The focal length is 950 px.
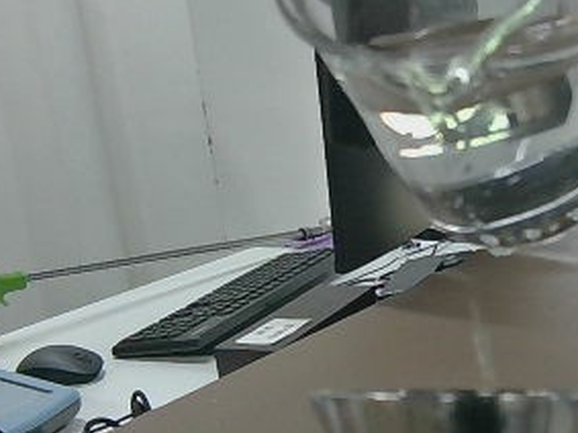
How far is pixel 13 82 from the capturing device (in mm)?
2828

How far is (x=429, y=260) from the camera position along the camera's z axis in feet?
4.24

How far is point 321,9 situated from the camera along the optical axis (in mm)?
162

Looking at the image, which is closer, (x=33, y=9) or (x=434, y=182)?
(x=434, y=182)

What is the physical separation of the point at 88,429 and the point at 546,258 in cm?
52.4

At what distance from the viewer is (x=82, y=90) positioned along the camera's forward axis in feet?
8.88

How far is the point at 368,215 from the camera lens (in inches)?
40.25

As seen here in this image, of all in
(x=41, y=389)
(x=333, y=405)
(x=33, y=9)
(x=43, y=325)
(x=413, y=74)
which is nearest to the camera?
(x=333, y=405)

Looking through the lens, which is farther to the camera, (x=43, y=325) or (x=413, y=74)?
(x=43, y=325)

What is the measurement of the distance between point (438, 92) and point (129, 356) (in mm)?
1123

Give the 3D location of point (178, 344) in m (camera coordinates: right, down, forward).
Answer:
(-0.136, 0.159, 1.198)

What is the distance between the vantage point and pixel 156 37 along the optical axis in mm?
2528

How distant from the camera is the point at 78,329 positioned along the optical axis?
1.42 metres

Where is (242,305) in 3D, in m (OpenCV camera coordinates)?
(-0.063, 0.122, 1.307)

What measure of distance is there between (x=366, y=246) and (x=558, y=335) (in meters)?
0.28

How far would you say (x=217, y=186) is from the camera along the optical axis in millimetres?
2530

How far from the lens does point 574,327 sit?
0.81 m

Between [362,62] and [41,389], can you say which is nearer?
[362,62]

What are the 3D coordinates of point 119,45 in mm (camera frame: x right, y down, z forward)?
(-443, -449, 2607)

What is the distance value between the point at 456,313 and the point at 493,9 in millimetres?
769

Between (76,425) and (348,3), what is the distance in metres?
0.95

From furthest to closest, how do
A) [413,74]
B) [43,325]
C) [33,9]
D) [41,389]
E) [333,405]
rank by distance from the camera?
[33,9] → [43,325] → [41,389] → [413,74] → [333,405]
